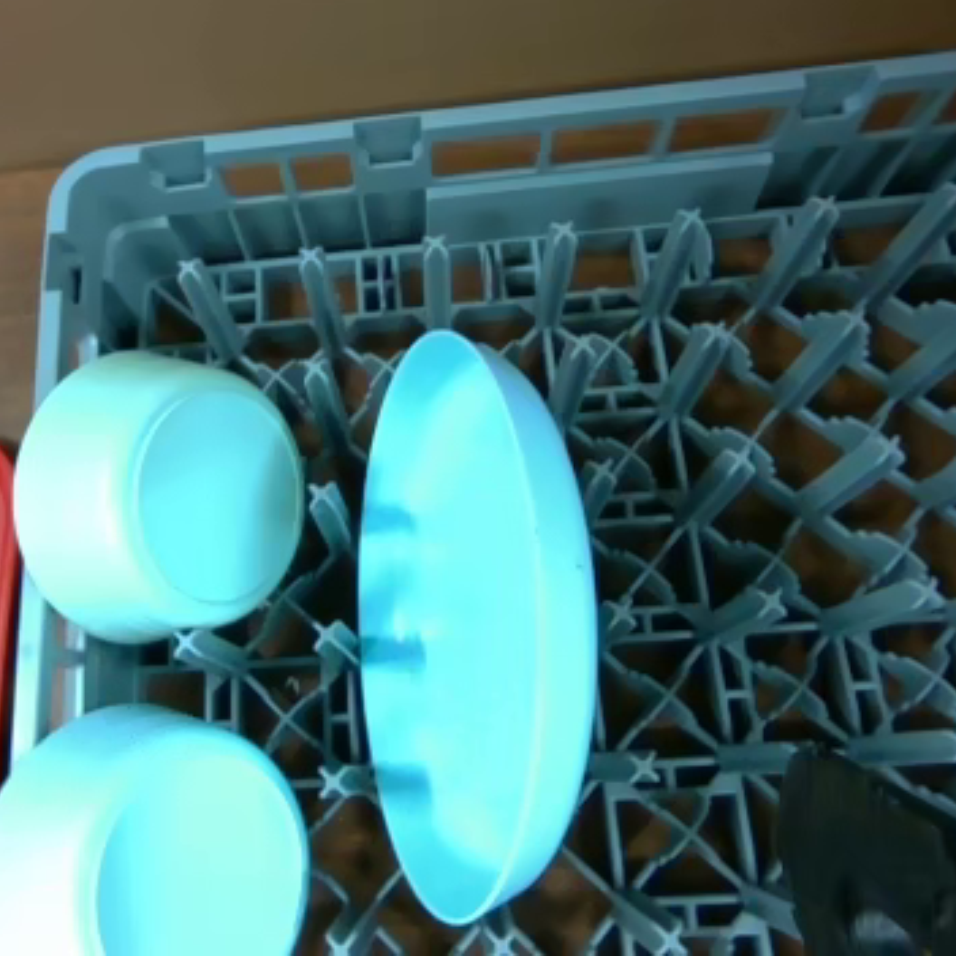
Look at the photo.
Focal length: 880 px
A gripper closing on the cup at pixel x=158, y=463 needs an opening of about 4.3 in.
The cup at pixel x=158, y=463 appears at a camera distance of 12.1 in.
